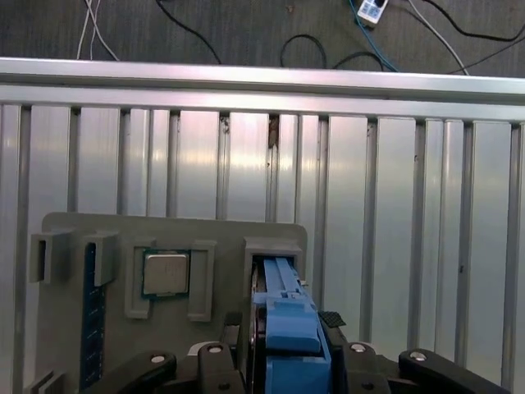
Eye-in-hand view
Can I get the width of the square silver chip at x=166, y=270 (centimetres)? 3.2 centimeters
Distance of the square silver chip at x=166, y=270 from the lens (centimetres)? 24.2 centimeters
